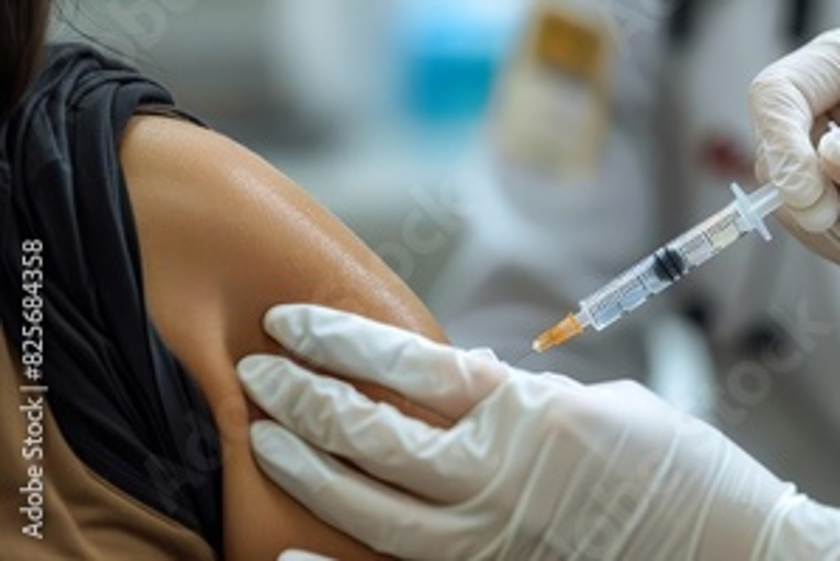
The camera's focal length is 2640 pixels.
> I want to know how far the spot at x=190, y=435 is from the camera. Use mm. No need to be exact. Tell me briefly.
825 mm from the camera.
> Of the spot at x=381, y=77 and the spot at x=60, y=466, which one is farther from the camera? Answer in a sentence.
The spot at x=381, y=77 is more distant.
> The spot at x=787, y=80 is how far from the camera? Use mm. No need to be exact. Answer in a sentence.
The depth is 893 mm.
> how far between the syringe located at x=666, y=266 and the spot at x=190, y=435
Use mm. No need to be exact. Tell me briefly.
Around 168 mm, point to point.
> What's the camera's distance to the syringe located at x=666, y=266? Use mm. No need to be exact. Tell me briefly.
Roughly 883 mm from the viewpoint.
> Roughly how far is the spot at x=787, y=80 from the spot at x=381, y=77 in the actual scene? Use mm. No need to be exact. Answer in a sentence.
That's roughly 572 mm.
